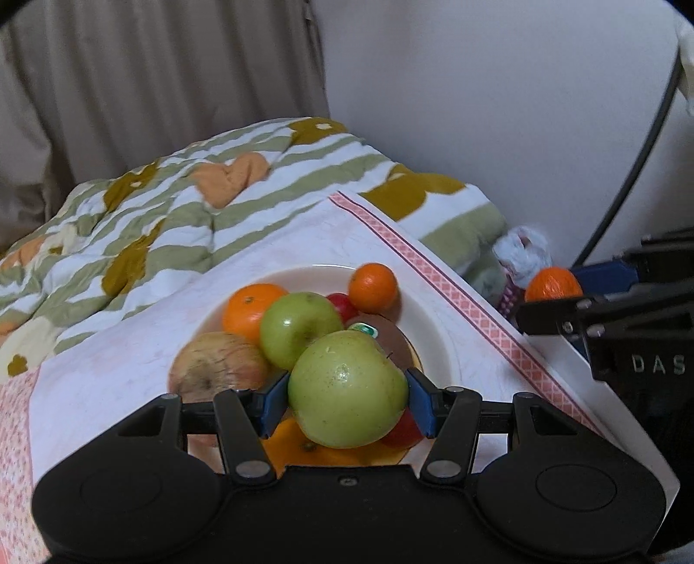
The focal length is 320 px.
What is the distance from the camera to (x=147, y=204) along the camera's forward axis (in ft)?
2.505

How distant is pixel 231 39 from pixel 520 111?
1.096 m

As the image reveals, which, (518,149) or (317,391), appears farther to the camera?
(518,149)

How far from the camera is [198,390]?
6.63 inches

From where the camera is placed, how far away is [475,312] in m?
0.264

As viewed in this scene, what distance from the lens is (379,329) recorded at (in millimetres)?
214

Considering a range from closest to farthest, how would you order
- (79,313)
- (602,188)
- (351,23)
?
1. (602,188)
2. (79,313)
3. (351,23)

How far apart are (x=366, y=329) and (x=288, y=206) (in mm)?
573

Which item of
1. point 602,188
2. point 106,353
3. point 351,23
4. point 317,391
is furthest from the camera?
point 351,23

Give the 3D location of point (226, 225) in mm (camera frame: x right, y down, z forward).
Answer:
(-284, -179, 700)

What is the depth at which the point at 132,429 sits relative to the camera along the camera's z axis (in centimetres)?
7.4

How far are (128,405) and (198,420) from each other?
20.1 cm

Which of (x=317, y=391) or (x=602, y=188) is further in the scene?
(x=602, y=188)

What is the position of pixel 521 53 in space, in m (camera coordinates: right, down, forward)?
(0.362, -0.523, 0.454)

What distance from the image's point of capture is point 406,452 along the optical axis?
19.5 cm

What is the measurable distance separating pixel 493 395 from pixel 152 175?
1121 millimetres

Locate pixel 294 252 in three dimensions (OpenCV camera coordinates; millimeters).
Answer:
(-57, -53, 335)

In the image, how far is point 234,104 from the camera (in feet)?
3.705

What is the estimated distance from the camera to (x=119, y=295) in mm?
566

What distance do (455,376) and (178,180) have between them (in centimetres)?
92.8

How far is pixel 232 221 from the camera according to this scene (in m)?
0.708

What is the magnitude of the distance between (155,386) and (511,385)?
29.3 cm

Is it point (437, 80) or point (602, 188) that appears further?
point (437, 80)
